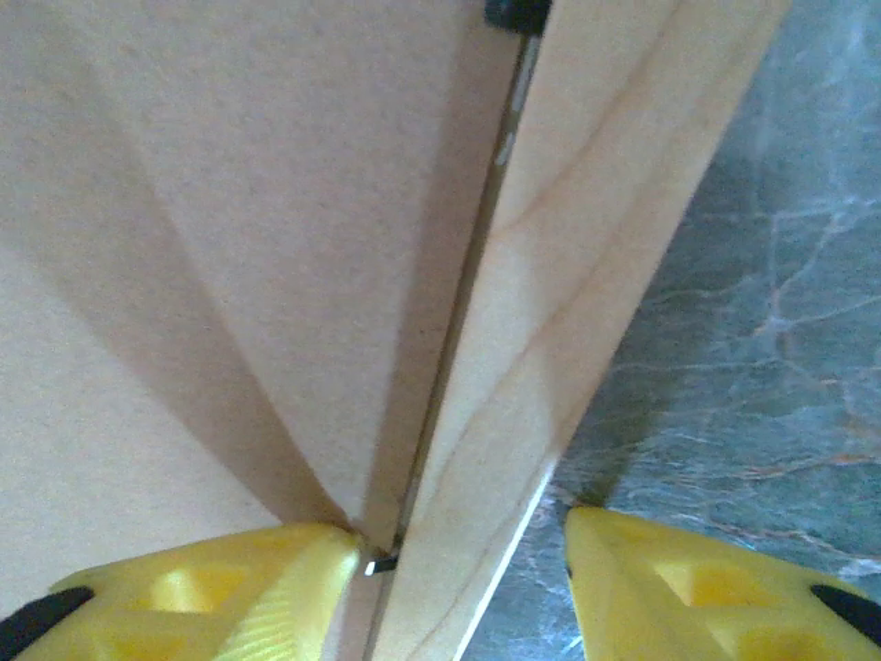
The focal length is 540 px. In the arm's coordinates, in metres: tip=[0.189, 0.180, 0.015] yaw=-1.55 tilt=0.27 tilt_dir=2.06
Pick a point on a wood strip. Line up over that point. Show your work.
Wood strip: pixel (573, 251)
Where the gripper would land: (448, 528)
Error right in the picture ≈ 0.014 m
Error up in the picture ≈ 0.054 m
Picture right, in the arm's axes = (cos(yaw), sin(yaw)) = (cos(-1.55), sin(-1.55)) = (0.021, -1.000)
Picture up, in the arm's axes = (-sin(yaw), cos(yaw)) = (1.000, 0.021)
Move = error right × picture right + error up × picture up = 0.014 × (0.021, -1.000) + 0.054 × (1.000, 0.021) = (0.054, -0.013) m
Goal = tip + move = (0.189, 0.180) + (0.054, -0.013) = (0.243, 0.167) m
Distance to move = √(0.054² + (-0.013)²) = 0.056 m
Lined up to begin with (within 0.02 m)? 0.056 ≥ 0.02, so no
